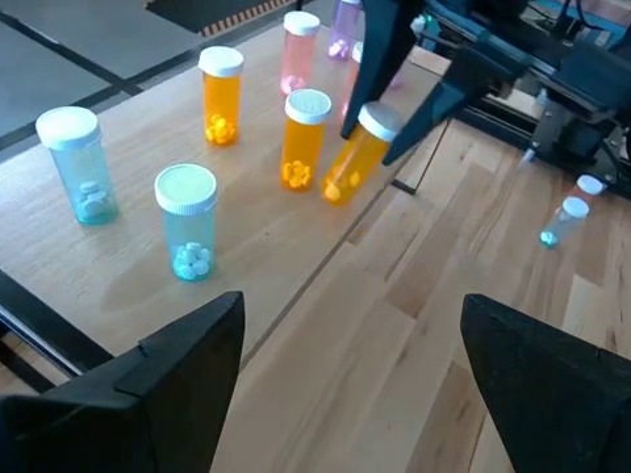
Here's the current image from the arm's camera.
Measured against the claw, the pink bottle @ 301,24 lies left.
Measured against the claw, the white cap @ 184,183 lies left.
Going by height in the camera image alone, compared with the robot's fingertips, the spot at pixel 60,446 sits lower.
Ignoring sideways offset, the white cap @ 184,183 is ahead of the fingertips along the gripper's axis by 8.9 cm.
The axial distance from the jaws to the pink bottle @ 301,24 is 25.8 cm.
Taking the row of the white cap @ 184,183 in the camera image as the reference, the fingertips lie below it.
